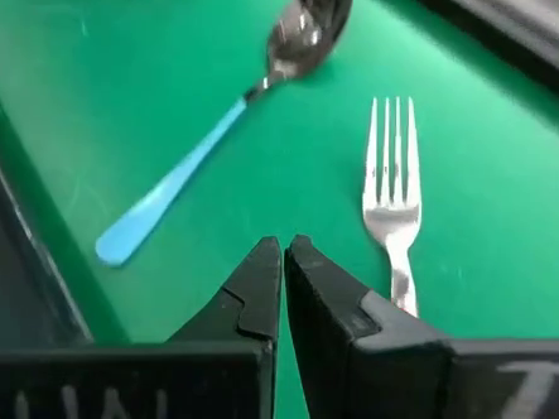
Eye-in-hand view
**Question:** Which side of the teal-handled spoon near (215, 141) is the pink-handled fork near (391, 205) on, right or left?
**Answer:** right

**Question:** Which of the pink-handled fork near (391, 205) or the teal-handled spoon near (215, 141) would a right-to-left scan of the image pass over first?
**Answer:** the pink-handled fork

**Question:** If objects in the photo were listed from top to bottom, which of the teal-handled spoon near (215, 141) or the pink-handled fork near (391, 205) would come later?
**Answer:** the pink-handled fork

